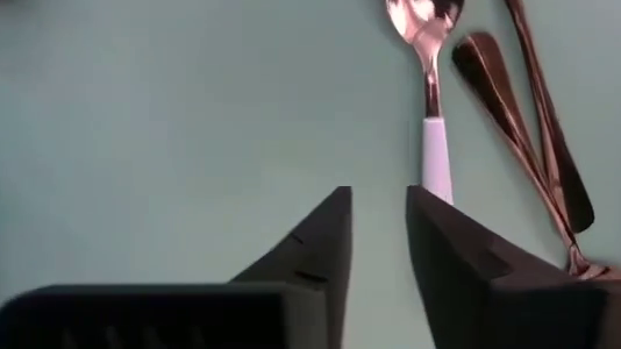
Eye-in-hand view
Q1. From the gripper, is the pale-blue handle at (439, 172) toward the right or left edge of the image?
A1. Right

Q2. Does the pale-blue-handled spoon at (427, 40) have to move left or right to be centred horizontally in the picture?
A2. Left

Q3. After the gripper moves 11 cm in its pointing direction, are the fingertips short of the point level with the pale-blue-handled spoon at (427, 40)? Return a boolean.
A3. False

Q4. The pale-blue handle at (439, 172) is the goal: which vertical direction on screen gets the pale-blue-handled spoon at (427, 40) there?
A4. Down

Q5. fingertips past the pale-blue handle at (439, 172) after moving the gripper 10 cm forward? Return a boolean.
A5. True

